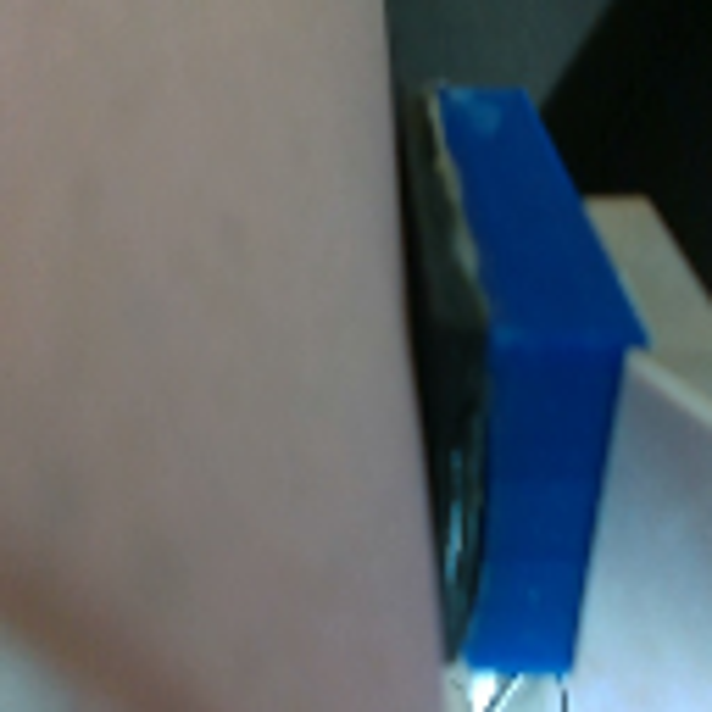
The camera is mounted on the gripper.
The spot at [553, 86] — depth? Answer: Somewhere near 44.3 centimetres.
